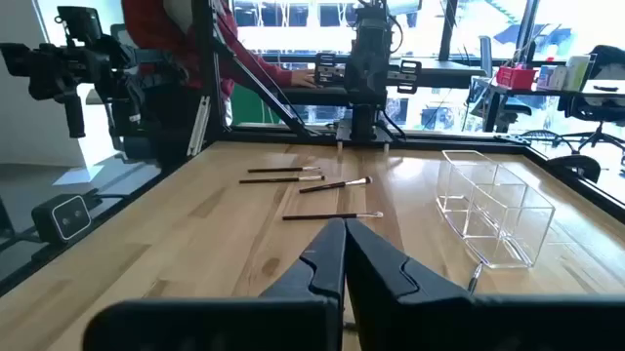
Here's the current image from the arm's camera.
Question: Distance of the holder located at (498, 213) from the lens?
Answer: 46.7 centimeters.

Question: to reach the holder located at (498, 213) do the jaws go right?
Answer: Yes.

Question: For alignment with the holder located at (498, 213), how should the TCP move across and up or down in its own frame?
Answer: Right: 25.4 centimeters, then down: 16.0 centimeters.

